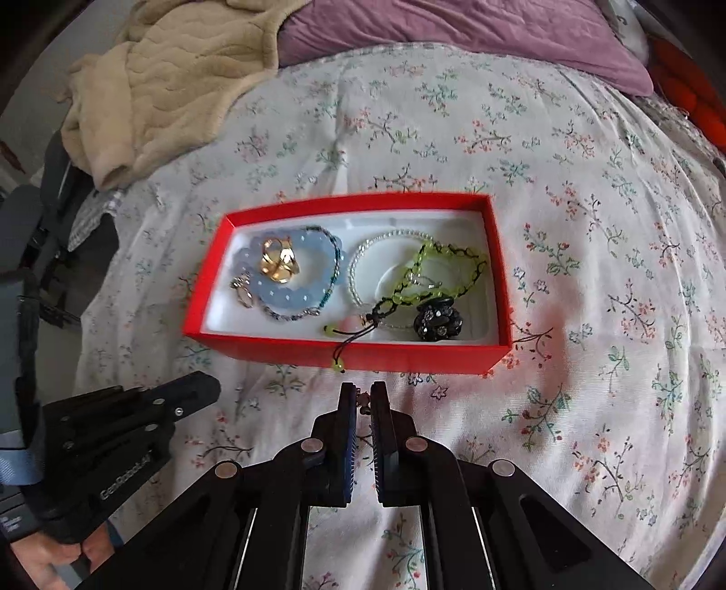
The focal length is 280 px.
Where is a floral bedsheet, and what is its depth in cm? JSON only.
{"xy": [510, 138], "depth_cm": 21.0}
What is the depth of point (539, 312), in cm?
16.1
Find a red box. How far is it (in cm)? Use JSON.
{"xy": [253, 347], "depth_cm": 14.6}
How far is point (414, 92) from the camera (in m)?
0.230
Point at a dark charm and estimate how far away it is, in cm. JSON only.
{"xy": [437, 322], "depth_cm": 13.0}
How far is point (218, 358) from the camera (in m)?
0.193
